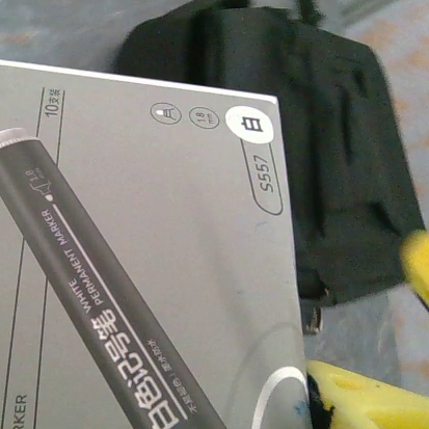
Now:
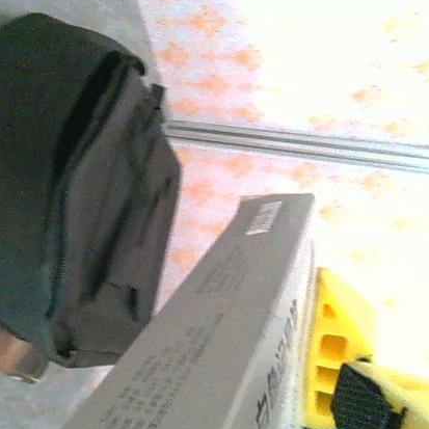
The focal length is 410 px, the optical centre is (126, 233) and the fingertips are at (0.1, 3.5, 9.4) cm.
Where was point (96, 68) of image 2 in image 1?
[188, 37]
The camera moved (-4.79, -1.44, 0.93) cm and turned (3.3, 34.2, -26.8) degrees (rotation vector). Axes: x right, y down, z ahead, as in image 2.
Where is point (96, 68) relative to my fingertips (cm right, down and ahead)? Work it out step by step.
In image 1: (188, 37)
Lens distortion: small
Without the rotation = (188, 37) rotated by (-3.3, -34.2, 26.8) degrees = (24, 51)
Shift in x = 24 - 96 = -72 px
Pixels from centre = 24 - 126 = -102 px
Depth = (focal length * move right - pixels from centre * move ahead) / shift = (410 * (-4.79) - (-102) * 0.93) / (-72) = (-1963.9 - (-94.86)) / (-72) = -1869.04 / (-72) = 26.0 cm
Right of the camera: about -2.0 cm
Down from the camera: about -10.6 cm
Offset = (right, down, depth) - fingertips = (-2.0, -10.6, 26.0) - (0.1, 3.5, 9.4) = (-2.1, -14.1, 16.6) cm
Is that point where the fingertips would close? no
